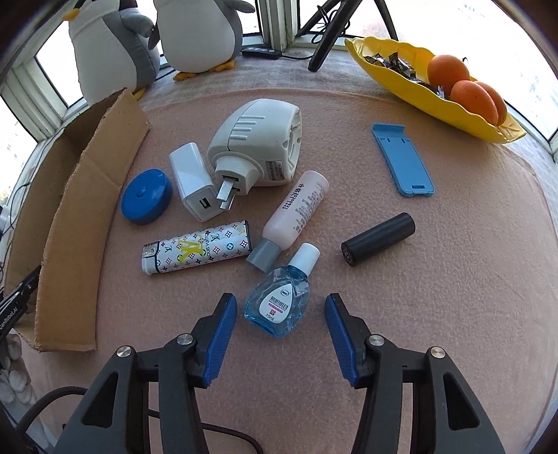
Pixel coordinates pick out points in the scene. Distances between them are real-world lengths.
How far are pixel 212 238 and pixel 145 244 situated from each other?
6.5 centimetres

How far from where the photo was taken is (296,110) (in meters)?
0.118

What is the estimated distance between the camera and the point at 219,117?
190 millimetres

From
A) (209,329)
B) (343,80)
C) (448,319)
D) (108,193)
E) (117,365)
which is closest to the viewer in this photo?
(117,365)

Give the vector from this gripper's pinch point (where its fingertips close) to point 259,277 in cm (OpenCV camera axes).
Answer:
(-1.4, -1.5, 0.3)

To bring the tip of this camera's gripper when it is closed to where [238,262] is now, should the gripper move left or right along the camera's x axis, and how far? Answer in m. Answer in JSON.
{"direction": "left", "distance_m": 0.028}

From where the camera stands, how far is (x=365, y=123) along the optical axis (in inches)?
6.90

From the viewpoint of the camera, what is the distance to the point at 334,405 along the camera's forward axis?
101 millimetres

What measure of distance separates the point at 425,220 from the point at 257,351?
5.94 inches

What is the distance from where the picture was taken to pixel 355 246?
0.120 m

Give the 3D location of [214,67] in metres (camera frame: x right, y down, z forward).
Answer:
(-0.101, -0.267, 0.236)

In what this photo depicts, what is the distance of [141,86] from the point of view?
9.38 inches

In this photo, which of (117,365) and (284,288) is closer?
(117,365)

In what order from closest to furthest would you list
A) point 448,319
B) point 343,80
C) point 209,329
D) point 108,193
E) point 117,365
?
point 117,365, point 209,329, point 448,319, point 108,193, point 343,80

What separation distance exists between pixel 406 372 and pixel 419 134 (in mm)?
218

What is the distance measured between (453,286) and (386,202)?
0.272 ft

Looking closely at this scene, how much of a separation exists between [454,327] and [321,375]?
10.4 cm

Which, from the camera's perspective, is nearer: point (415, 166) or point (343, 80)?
point (415, 166)

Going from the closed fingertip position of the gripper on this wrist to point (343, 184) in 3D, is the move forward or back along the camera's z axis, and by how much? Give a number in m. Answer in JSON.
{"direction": "forward", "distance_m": 0.023}

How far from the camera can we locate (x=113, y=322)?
0.125 meters

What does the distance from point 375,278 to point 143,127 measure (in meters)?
0.270

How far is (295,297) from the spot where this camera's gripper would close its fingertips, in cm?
2.0

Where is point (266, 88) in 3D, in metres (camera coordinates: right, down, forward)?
(-0.015, -0.174, 0.199)

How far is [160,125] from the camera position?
19.8 centimetres

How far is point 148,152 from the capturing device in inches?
7.22

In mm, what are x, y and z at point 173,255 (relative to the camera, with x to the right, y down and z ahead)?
(-70, 8, 130)

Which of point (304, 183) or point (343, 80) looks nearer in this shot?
point (304, 183)
